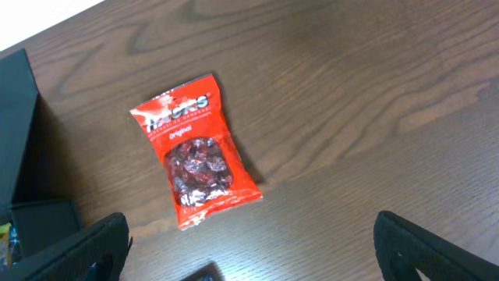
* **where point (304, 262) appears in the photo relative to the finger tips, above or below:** Below.
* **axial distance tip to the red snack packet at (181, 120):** 22.5 cm.
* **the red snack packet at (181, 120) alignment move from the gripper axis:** Left: 8.4 cm, then down: 3.9 cm.
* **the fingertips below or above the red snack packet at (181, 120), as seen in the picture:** Below.
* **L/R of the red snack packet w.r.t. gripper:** Left.
